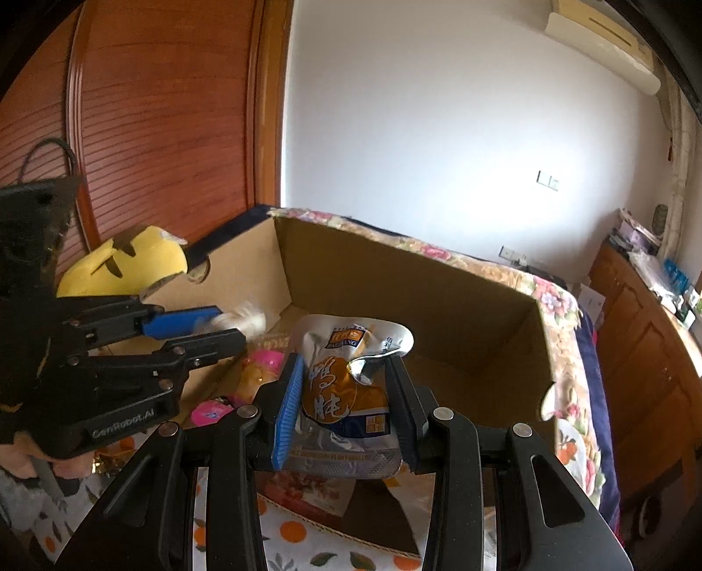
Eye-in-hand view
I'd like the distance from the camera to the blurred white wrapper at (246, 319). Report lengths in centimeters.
17.7 centimeters
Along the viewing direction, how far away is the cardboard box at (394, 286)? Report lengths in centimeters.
28.2 centimeters
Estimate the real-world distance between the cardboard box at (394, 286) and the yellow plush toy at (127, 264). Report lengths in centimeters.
56.4 centimeters
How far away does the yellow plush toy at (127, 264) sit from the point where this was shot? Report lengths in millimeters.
457 millimeters
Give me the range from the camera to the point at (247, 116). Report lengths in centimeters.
84.3 centimeters
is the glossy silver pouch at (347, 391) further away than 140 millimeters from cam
no
